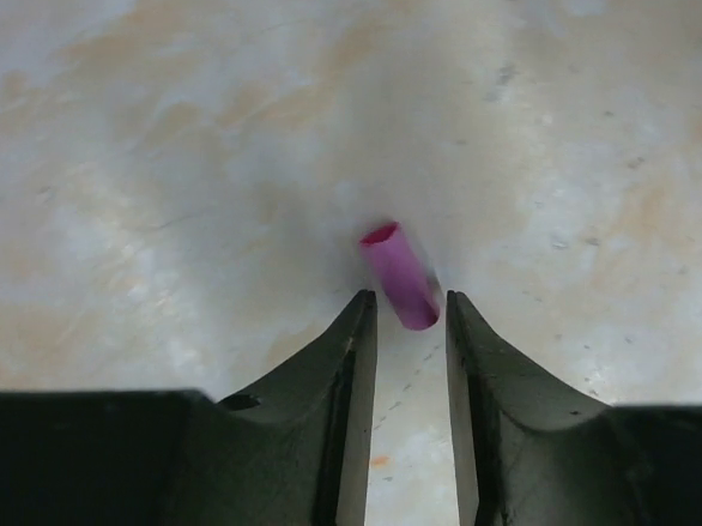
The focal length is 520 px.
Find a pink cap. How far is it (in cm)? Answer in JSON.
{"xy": [386, 251], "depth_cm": 14.5}
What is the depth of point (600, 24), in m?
0.141
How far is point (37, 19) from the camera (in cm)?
11.8
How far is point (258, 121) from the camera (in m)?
0.133
